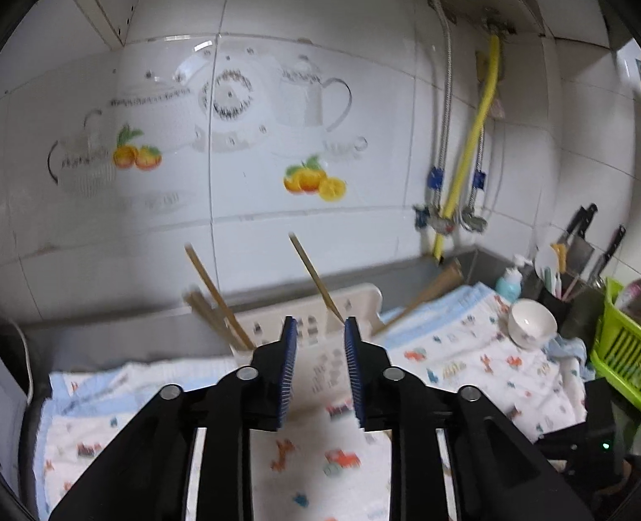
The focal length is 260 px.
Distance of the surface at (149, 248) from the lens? 27.9 centimetres.
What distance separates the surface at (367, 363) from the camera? 8.4 centimetres.
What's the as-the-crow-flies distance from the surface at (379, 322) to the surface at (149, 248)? 31.8 centimetres.
